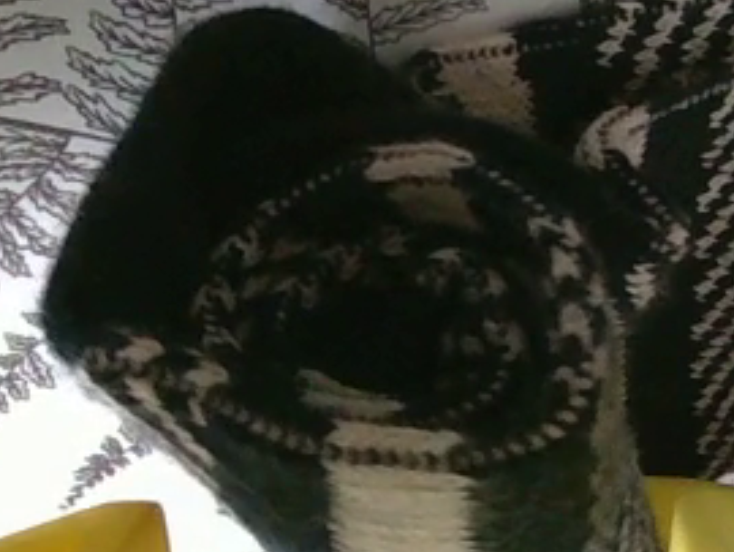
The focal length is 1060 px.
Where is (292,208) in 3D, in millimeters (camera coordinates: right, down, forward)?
(-6, -6, 91)

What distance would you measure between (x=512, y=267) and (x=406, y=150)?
1.3 cm

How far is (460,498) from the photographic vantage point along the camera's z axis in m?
0.084

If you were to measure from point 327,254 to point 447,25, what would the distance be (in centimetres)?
3.8

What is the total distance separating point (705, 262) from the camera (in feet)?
0.450

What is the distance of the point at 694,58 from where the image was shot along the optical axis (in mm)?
124

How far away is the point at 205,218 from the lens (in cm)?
9.2

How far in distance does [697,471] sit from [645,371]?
0.029 m

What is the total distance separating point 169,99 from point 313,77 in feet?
0.044

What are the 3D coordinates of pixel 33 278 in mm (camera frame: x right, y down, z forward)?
(-36, 0, 117)

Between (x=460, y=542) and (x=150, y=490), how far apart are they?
0.067 metres

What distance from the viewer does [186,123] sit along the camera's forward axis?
0.317 feet

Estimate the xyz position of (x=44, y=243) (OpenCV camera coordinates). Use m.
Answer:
(-0.035, -0.004, 0.115)

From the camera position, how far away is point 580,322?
0.283 ft

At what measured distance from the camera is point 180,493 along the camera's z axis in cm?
14.6

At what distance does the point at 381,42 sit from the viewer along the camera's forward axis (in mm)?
115

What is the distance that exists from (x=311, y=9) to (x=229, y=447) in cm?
5.0

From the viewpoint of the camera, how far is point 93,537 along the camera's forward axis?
86 millimetres
